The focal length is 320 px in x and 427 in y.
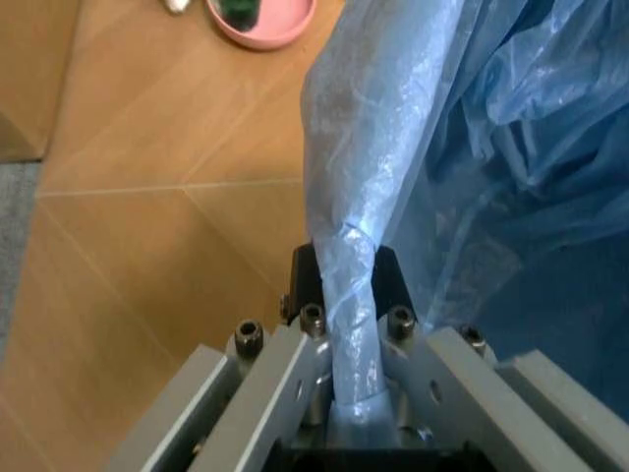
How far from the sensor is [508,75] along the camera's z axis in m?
0.150

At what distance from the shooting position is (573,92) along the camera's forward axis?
15.0cm

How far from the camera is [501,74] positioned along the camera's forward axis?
0.151 meters

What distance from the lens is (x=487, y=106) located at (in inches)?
6.37

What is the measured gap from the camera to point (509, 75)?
0.150 m

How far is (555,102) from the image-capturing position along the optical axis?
0.505 feet

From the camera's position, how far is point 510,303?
0.232 metres

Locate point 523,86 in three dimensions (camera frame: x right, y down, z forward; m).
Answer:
(0.101, -0.054, 0.151)

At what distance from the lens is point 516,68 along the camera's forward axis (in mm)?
149

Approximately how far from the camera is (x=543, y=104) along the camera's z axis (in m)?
0.155
